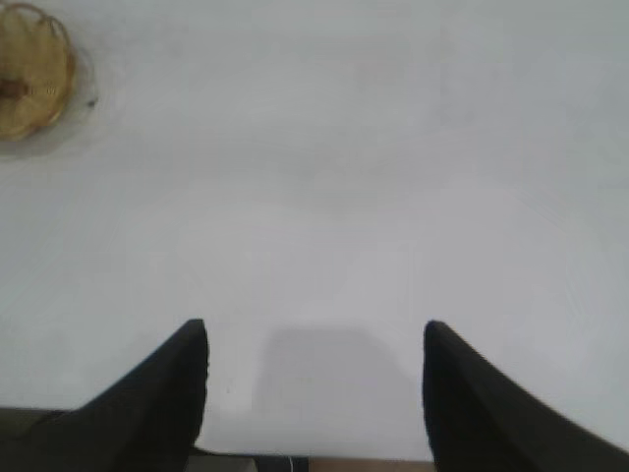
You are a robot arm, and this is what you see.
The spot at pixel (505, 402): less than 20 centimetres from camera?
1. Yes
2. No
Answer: 1
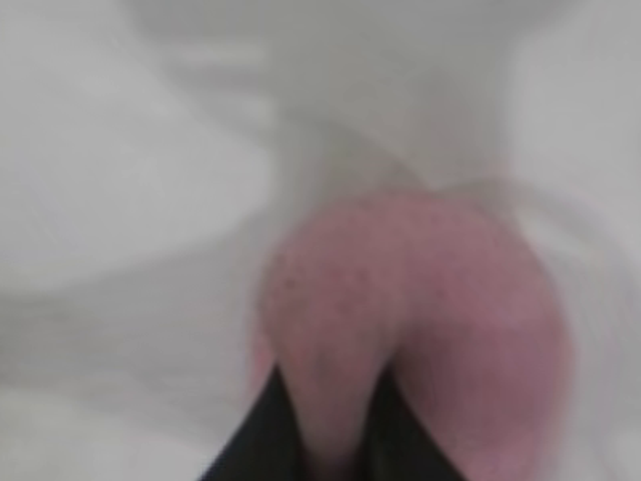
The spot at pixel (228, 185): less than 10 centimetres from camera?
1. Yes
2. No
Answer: 2
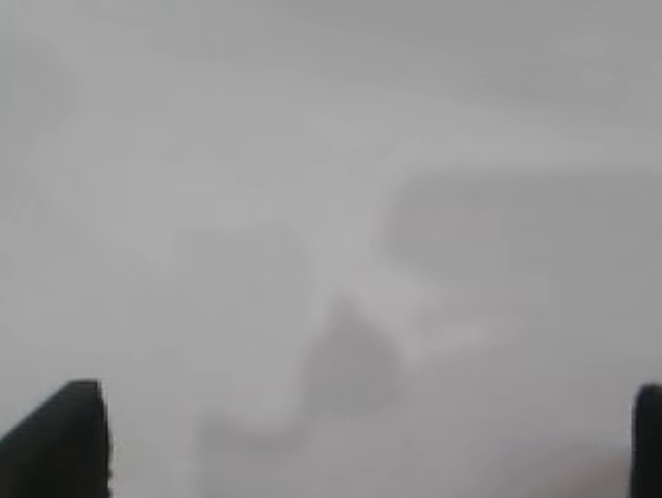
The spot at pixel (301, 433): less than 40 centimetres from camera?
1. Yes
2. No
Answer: 1
